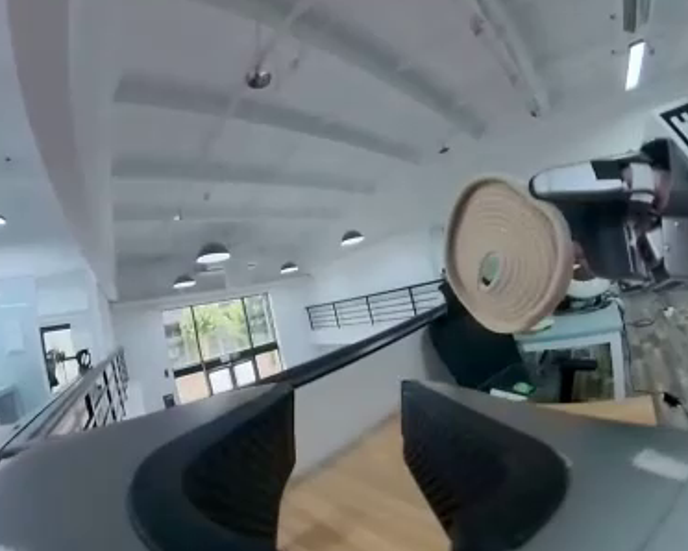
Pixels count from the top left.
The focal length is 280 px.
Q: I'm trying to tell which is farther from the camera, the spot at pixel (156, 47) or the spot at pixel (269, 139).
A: the spot at pixel (269, 139)
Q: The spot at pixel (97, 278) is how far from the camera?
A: roughly 3.54 m
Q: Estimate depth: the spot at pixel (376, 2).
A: roughly 1.91 m
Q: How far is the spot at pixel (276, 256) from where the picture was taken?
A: roughly 7.28 m
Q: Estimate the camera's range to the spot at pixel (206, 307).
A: roughly 6.47 m
